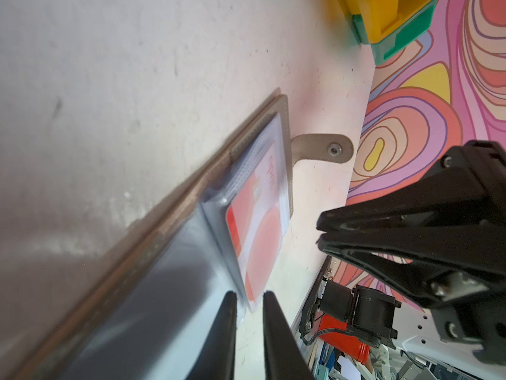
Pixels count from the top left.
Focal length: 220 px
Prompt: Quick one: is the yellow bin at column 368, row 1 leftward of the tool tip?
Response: Nope.

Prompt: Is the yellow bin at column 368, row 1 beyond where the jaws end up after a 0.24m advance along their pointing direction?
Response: Nope.

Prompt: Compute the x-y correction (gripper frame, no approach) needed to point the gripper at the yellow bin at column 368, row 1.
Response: Right by 0.079m, up by 0.122m.

